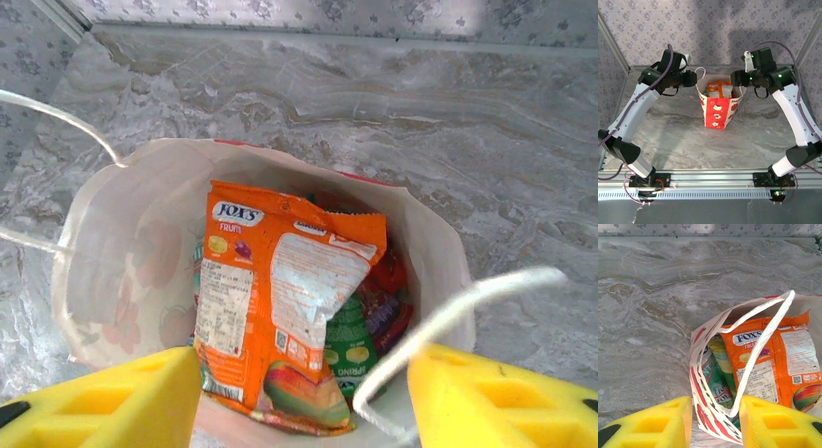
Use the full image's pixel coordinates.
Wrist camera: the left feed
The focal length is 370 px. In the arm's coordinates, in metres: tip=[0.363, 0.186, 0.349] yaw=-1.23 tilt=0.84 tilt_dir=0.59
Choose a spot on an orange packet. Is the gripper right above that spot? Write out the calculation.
Orange packet: pixel (271, 300)
Going straight down, the gripper lands at: (371, 362)
Error right in the image ≈ -0.053 m
Error up in the image ≈ 0.037 m
Image right, in the arm's axes = (cos(yaw), sin(yaw)) = (cos(-1.23), sin(-1.23)) = (0.334, -0.942)
Image up, in the arm's axes = (-sin(yaw), cos(yaw)) = (0.942, 0.334)
Move = error right * image right + error up * image up = -0.053 * (0.334, -0.942) + 0.037 * (0.942, 0.334) = (0.017, 0.062) m
New position = tip + move = (0.363, 0.186) + (0.017, 0.062) = (0.380, 0.248) m
Length of the move = sqrt(0.017^2 + 0.062^2) = 0.064 m
Lined up (within 0.02 m)? 0.064 >= 0.02, so no
